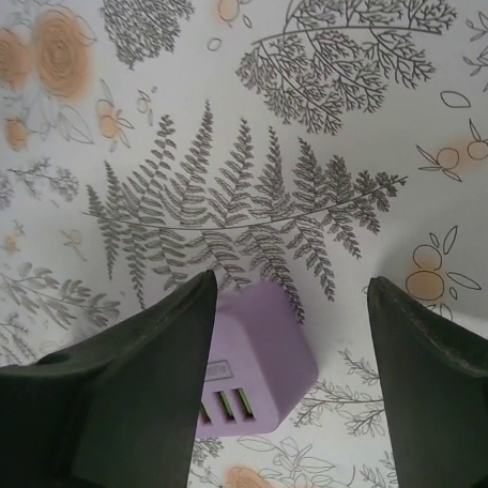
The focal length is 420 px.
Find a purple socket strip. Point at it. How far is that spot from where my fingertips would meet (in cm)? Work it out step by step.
Where the fingertips would meet: at (291, 283), depth ≈ 14.9 cm
Purple socket strip: at (262, 370), depth ≈ 14.6 cm
Forward = object depth − fingertip depth = 14.6 − 14.9 = -0.3 cm
Right of the fingertips ≈ -1.0 cm
Down from the fingertips ≈ 3.0 cm
Total distance = √(forward² + right² + down²) = √((-0.3)² + (-1.0)² + 3.0²) = 3.2 cm
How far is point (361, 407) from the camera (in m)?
0.167
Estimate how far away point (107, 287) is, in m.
0.221
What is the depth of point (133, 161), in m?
0.192
